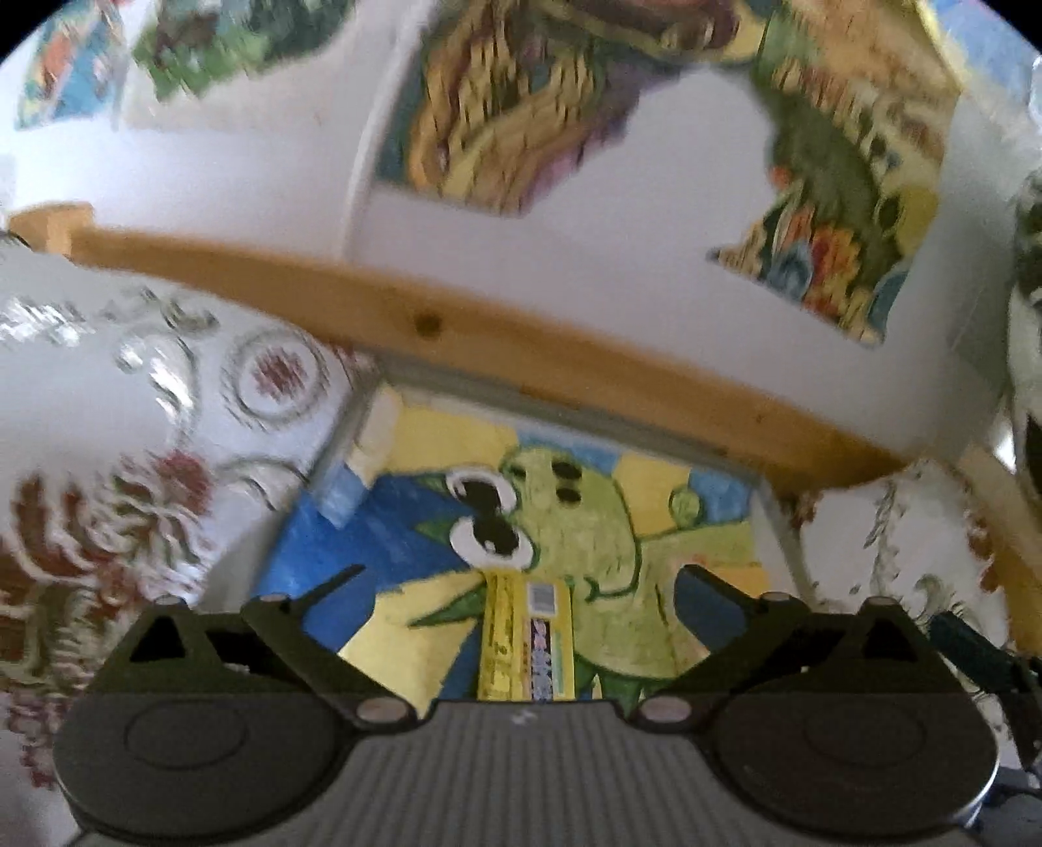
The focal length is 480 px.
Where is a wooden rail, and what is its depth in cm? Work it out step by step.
Location: (586, 372)
Edges: (452, 371), (476, 297)
Apparent span = √((476 − 452)² + (371 − 297)²) = 78 px
Physical span ≈ 5.8 cm
Distance from the camera = focal length × physical span / apparent span = 480 × 5.8 / 78 = 35.7 cm
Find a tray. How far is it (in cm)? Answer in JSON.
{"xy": [778, 522], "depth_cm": 37.4}
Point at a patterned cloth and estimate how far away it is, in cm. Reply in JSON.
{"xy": [130, 457], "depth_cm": 18.5}
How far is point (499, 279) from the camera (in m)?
0.388
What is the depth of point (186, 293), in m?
0.241
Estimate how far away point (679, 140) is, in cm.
32.7
